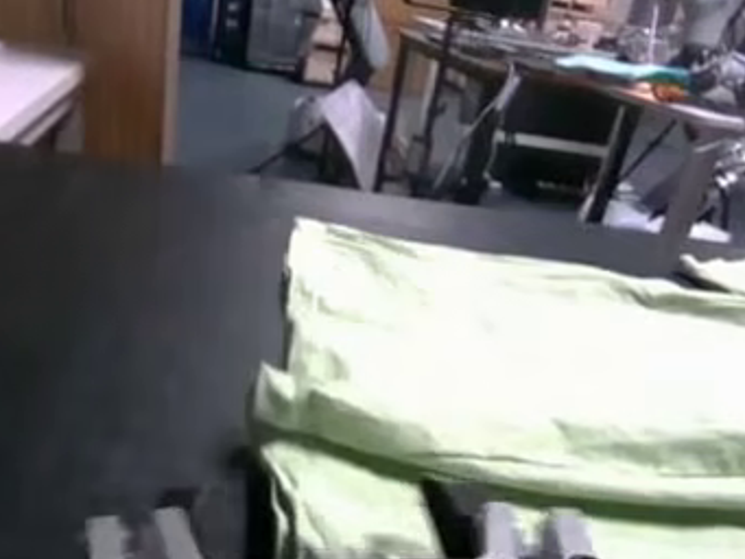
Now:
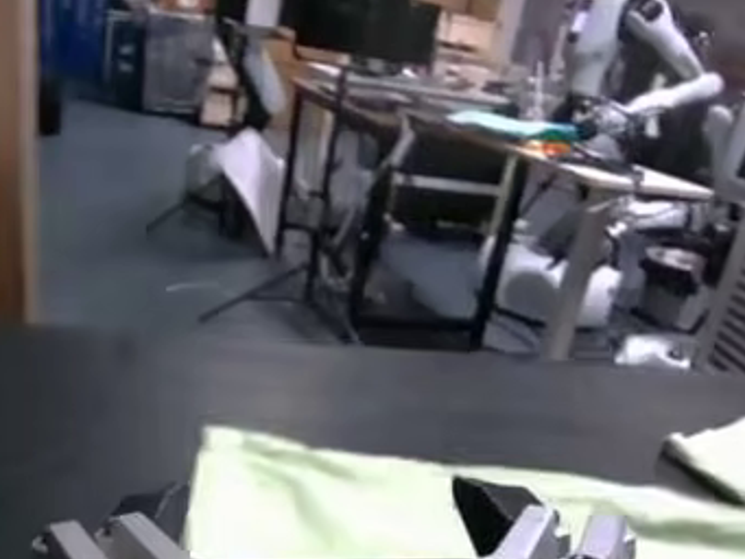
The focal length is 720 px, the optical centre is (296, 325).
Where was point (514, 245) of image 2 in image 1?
[616, 202]
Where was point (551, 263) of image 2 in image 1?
[652, 216]
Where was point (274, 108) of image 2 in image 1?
[378, 61]
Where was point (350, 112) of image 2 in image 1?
[455, 58]
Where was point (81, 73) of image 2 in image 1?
[189, 30]
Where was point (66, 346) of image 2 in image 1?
[224, 183]
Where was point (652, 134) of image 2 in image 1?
out of view
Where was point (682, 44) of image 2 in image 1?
out of view
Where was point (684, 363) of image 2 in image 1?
out of view
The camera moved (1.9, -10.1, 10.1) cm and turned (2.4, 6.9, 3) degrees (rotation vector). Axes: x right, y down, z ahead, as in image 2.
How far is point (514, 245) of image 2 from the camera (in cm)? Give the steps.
In image 1: (616, 202)
Lens distortion: small
With the camera's turn undone = (616, 202) rotated by (-2.4, -6.9, -3) degrees = (510, 224)
Shift in y = 224 − 245 = -21 px
Pixels from centre = 224 − 325 = -101 px
Depth = (focal length × move down − pixels from centre × move ahead) ÷ shift = (720 × (-10.1) − (-101) × 10.1) ÷ (-21) = (-7272 − (-1020.1)) ÷ (-21) = -6251.9 ÷ (-21) = 297.7 cm
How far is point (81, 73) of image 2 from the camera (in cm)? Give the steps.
In image 1: (189, 30)
Lens distortion: small
With the camera's turn undone = (189, 30) rotated by (-2.4, -6.9, -3) degrees = (86, 66)
Shift in y = 66 − 73 = -7 px, too small to triangulate
Estimated depth ≈ 737.3 cm
